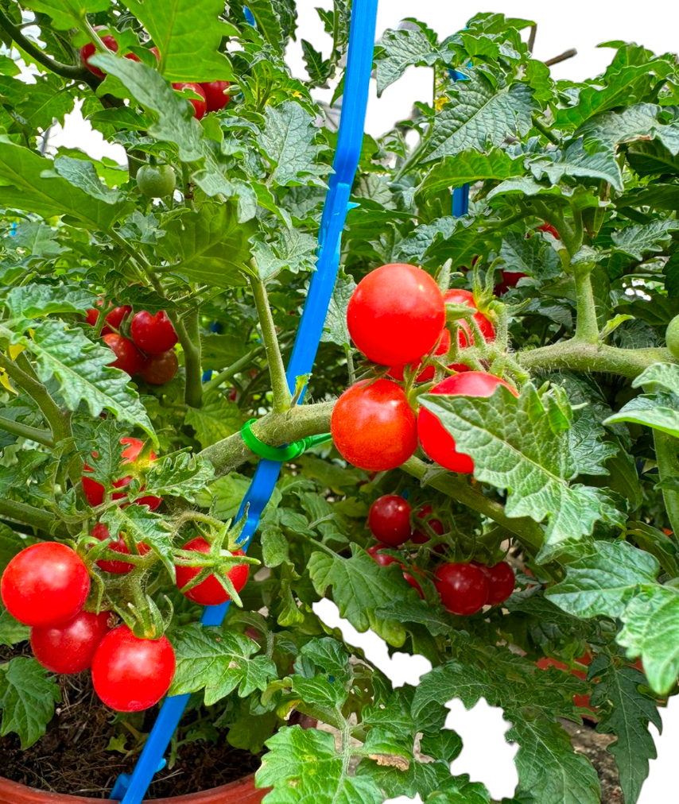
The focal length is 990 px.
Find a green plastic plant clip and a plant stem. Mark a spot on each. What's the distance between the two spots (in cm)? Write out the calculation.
Green plastic plant clip: at (279, 450), depth ≈ 29.7 cm
Plant stem: at (272, 348), depth ≈ 28.8 cm
Offset across the image ≈ 3.0 cm
Depth offset = 29.7 - 28.8 = 0.9 cm
Straight-line distance = sqrt(offset across the image^2 + depth offset^2) = sqrt(3.0^2 + 0.9^2) = 3.1 cm
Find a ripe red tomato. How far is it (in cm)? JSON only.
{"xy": [396, 315], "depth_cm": 24.1}
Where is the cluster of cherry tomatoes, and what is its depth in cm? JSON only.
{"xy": [400, 344], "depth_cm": 24.5}
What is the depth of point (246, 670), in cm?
29.4
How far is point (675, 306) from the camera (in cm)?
32.5
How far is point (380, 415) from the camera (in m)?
0.250
